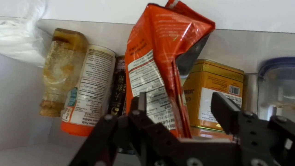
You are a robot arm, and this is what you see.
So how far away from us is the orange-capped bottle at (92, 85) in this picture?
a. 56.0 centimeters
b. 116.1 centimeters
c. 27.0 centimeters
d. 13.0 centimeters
c
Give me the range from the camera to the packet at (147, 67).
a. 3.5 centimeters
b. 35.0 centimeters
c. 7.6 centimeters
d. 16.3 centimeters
d
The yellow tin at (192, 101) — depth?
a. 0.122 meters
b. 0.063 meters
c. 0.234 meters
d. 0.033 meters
c
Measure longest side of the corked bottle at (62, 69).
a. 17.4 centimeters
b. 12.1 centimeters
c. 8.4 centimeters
b
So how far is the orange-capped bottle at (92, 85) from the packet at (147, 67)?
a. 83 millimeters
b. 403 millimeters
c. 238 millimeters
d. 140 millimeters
d
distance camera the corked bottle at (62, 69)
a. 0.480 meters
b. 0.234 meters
b
